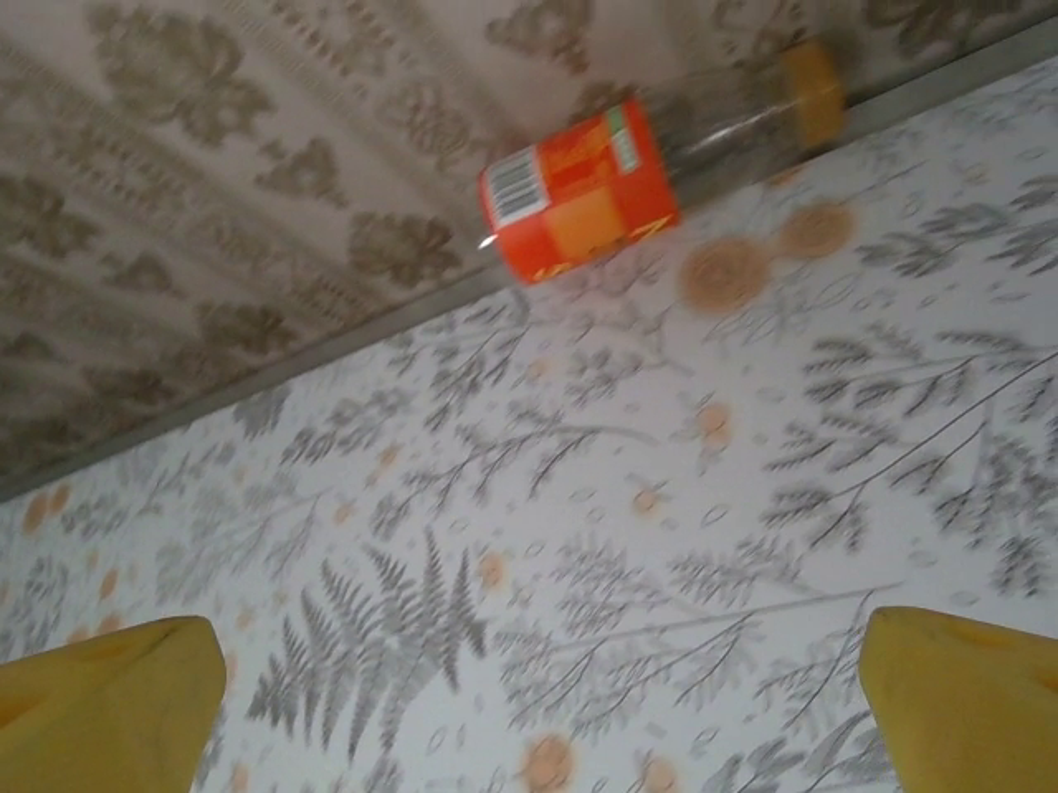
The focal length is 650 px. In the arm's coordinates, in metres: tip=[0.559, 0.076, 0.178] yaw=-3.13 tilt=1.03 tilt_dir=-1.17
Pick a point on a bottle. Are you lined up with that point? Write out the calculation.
Bottle: pixel (597, 189)
Going straight down, the gripper lands at: (792, 685)
Gap right in the picture ≈ -0.029 m
Gap up in the picture ≈ 0.185 m
Picture right, in the arm's axes = (cos(yaw), sin(yaw)) = (cos(-3.13), sin(-3.13)) = (-1.000, -0.012)
Picture up, in the arm's axes = (-sin(yaw), cos(yaw)) = (0.012, -1.000)
Move = gap right · picture right + gap up · picture up = -0.029 · (-1.000, -0.012) + 0.185 · (0.012, -1.000) = (0.031, -0.185) m
New position = tip + move = (0.559, 0.076) + (0.031, -0.185) = (0.590, -0.109) m
Distance to move = √(0.031² + (-0.185)²) = 0.188 m
Lined up (within 0.02 m)? 0.188 ≥ 0.02, so no
